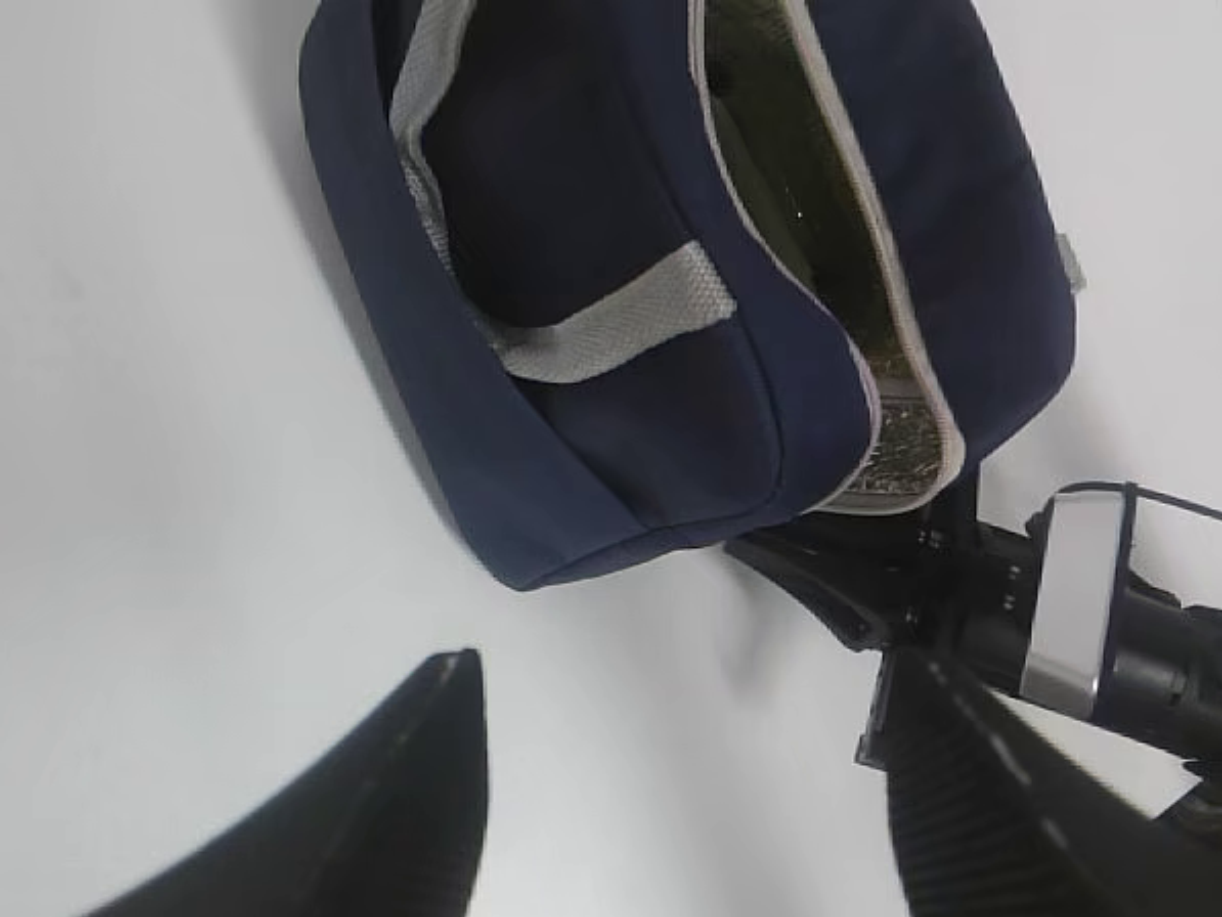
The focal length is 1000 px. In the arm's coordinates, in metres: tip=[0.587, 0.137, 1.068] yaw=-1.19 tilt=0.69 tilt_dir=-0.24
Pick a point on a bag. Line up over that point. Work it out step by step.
Bag: pixel (707, 267)
Going straight down, the gripper lands at: (320, 671)
Gap right in the image ≈ 0.054 m
Gap up in the image ≈ 0.103 m
Image right, in the arm's axes = (cos(yaw), sin(yaw)) = (cos(-1.19), sin(-1.19)) = (0.372, -0.928)
Image up, in the arm's axes = (-sin(yaw), cos(yaw)) = (0.928, 0.372)
Move = gap right × image right + gap up × image up = 0.054 × (0.372, -0.928) + 0.103 × (0.928, 0.372) = (0.116, -0.012) m
Goal = tip + move = (0.587, 0.137) + (0.116, -0.012) = (0.703, 0.125) m
Distance to move = √(0.116² + (-0.012)²) = 0.117 m
Already lined up (within 0.02 m)? 0.117 ≥ 0.02, so no
